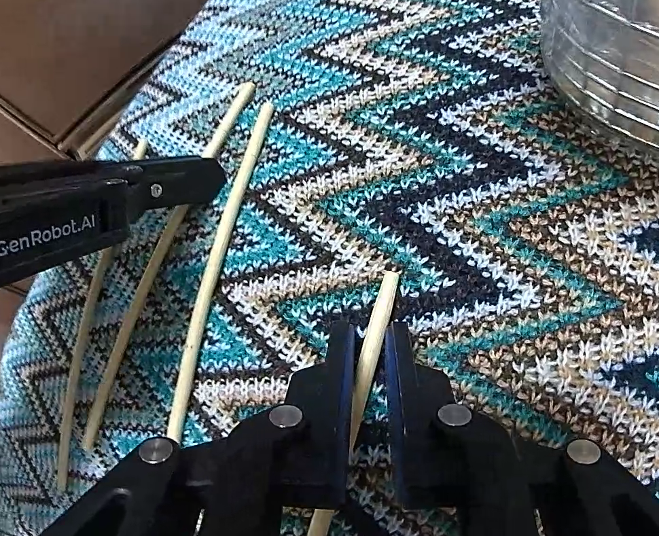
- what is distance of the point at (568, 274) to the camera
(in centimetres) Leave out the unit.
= 10.8
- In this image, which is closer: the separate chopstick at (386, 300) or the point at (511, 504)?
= point at (511, 504)
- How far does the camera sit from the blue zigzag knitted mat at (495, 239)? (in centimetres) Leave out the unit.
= 12.1
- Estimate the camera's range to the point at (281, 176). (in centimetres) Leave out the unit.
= 16.2
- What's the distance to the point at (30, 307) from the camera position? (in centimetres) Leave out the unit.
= 21.2
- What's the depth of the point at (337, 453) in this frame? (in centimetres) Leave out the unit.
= 7.6
